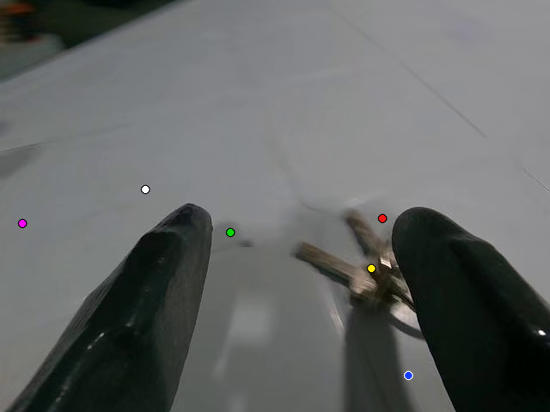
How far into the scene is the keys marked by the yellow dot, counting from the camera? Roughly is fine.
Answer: It's roughly 12 centimetres from the lens.
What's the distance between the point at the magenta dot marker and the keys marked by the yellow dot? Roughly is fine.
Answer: Close to 13 centimetres.
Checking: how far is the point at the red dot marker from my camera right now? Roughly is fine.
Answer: Maybe 13 centimetres.
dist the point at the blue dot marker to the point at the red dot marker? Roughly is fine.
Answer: Around 6 centimetres, point to point.
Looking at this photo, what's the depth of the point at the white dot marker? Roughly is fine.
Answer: It's 15 centimetres away.
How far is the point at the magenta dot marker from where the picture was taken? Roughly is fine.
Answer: Somewhere near 13 centimetres.
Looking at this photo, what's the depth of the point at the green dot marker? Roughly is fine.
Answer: 13 centimetres, roughly.
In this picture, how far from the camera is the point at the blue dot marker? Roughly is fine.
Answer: Approximately 9 centimetres.
